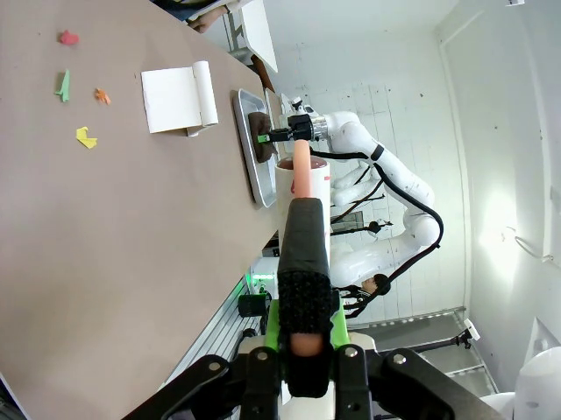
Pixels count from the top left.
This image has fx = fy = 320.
* **the point at 441,298 depth (from camera):** 395 centimeters
* **the point at 217,130 camera depth:** 73 centimeters
* **the point at 52,367 z distance from camera:** 22 centimeters
* **extra camera distance the point at 394,114 compared to the point at 238,259:** 288 centimeters
* **estimated 3D distance, the point at 217,130 to the point at 532,231:** 259 centimeters
* **range to the point at 532,231:** 203 centimeters
* **the point at 132,54 camera depth:** 41 centimeters
